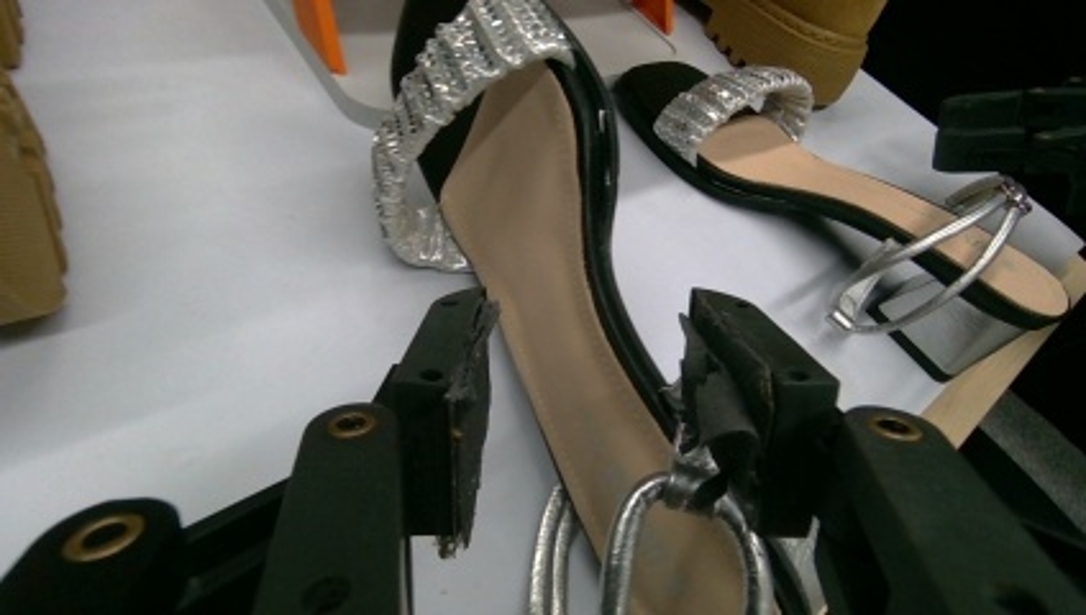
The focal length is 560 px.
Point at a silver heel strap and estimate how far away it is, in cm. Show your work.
Location: (992, 196)
Edge pixels: (917, 239), (957, 296)
Size in pixels = √((957 - 917)² + (296 - 239)²) = 70 px
Actual size ≈ 2.9 cm
Distance from the camera = focal length × actual size / size in pixels = 560 × 2.9 / 70 = 23.2 cm
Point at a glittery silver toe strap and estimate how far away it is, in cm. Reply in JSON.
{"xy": [767, 85], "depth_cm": 29.6}
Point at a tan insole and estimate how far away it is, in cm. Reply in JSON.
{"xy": [510, 196], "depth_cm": 19.5}
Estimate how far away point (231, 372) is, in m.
0.18
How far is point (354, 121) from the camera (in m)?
0.26
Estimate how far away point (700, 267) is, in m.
0.27
